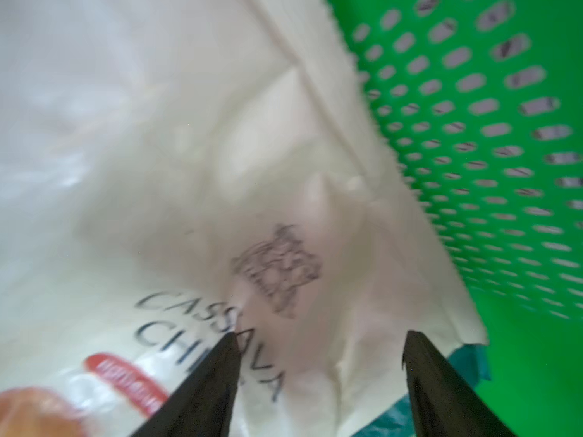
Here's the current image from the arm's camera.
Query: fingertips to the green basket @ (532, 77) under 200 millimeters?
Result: yes
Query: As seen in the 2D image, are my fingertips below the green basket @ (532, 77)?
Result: yes
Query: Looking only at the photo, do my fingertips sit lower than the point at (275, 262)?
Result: yes
